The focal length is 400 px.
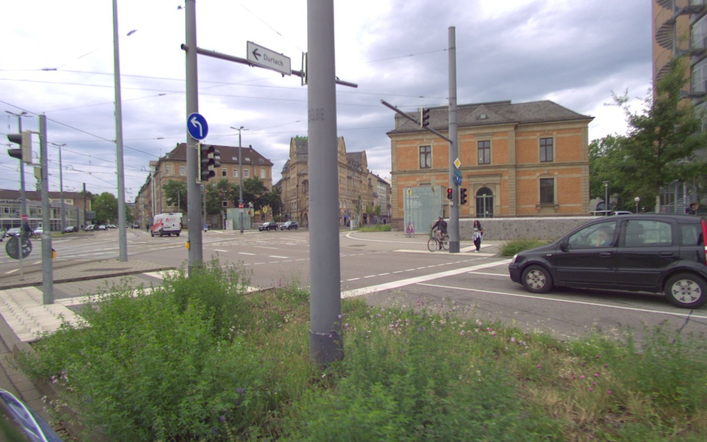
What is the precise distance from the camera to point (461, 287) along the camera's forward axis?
848 centimetres

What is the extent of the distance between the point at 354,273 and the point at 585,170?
3733 cm

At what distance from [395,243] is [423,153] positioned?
66.0 ft

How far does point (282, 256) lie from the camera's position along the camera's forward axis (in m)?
19.2

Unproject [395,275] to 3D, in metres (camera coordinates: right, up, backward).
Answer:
(1.16, -1.46, -11.14)

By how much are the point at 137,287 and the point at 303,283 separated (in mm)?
3763

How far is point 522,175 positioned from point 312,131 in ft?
139

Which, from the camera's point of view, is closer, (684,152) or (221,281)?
(221,281)

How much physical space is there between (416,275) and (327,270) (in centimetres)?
286

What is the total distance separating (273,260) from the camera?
16970 millimetres

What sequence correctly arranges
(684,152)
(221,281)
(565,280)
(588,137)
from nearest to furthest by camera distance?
1. (565,280)
2. (221,281)
3. (684,152)
4. (588,137)

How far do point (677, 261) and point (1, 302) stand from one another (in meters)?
12.2

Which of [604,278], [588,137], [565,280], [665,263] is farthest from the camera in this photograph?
[588,137]

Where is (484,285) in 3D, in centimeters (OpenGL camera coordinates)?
(290, -138, -886)

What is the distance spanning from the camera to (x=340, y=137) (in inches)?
142

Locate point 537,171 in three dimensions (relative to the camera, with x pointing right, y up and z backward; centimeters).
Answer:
(1894, 493, -4133)

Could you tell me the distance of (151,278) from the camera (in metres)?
10.5

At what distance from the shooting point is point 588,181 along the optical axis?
131 feet

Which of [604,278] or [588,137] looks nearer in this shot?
[604,278]

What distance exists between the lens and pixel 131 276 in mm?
11141

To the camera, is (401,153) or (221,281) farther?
(401,153)

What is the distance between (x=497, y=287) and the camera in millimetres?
8653

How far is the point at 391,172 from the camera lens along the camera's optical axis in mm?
45299
